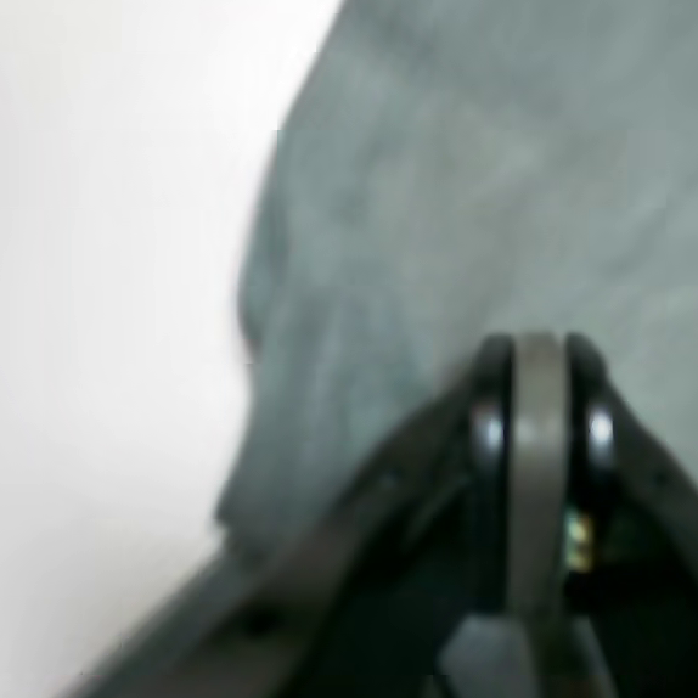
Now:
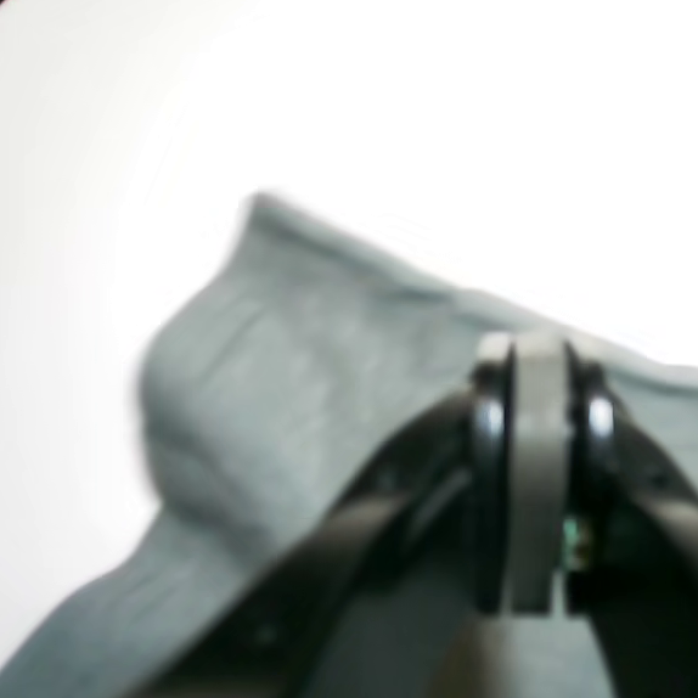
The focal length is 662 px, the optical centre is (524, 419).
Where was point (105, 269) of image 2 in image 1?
out of view
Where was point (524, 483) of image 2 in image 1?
moved
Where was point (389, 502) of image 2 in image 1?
on the gripper
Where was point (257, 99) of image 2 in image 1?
out of view
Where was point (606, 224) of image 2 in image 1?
out of view
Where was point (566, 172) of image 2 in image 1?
out of view
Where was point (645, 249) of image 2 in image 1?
out of view
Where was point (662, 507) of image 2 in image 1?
on the gripper
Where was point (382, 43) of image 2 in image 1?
out of view
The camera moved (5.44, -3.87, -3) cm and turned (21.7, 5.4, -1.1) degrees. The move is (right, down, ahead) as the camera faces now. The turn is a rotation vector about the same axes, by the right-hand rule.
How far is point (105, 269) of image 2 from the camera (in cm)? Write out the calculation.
In image 1: out of view, so can't triangulate
Depth ~ 21.1 cm
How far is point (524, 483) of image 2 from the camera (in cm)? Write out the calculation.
In image 1: it moved, so can't triangulate
Depth ~ 9.7 cm
